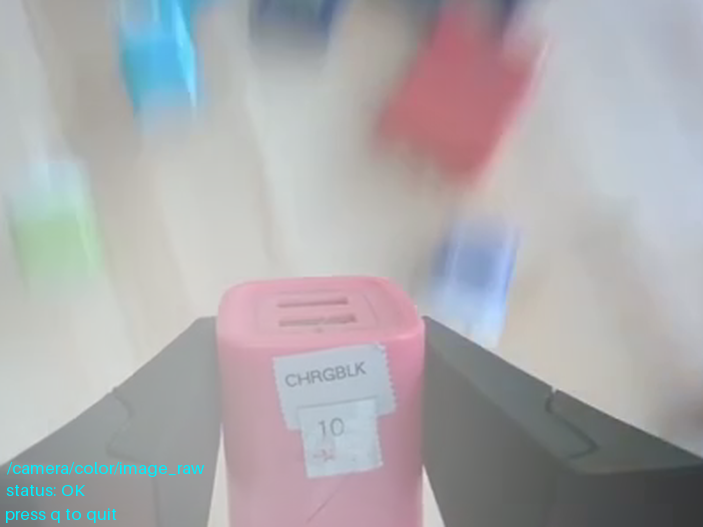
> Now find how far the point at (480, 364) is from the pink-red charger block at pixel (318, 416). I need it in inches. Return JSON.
{"answer_in": 1}
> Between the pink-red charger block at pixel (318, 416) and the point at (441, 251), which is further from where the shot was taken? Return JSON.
{"answer": "point at (441, 251)"}
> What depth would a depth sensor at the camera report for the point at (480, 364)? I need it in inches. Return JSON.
{"answer_in": 3}
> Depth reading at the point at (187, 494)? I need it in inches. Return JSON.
{"answer_in": 3}
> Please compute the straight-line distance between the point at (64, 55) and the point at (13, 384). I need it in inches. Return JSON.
{"answer_in": 5}
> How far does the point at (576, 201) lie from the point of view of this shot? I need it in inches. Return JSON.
{"answer_in": 10}
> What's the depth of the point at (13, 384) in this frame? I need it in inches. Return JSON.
{"answer_in": 8}
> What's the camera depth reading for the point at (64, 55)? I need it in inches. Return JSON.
{"answer_in": 9}
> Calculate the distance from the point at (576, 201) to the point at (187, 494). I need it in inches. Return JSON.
{"answer_in": 8}
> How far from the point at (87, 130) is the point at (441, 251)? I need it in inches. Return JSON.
{"answer_in": 6}
